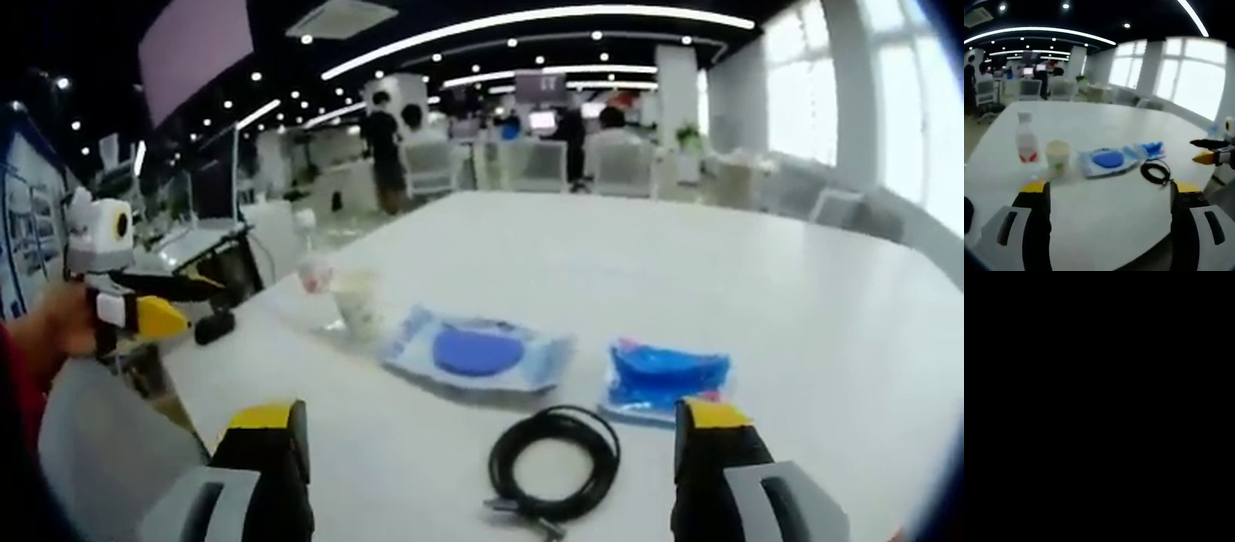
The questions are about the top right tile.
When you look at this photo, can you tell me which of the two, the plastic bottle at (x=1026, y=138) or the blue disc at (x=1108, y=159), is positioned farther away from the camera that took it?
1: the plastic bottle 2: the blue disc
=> 2
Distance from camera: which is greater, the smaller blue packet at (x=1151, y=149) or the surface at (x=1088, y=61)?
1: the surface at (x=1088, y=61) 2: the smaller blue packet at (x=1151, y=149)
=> 1
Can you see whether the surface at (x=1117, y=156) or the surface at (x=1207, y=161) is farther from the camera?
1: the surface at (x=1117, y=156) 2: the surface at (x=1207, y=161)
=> 1
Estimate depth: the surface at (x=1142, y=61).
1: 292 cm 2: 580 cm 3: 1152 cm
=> 1
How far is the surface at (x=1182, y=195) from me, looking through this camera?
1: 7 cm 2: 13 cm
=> 1
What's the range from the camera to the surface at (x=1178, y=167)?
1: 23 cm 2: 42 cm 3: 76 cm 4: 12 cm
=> 2
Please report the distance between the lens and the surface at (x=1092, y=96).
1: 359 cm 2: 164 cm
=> 1
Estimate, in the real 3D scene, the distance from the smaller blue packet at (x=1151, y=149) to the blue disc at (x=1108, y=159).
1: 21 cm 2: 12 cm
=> 1
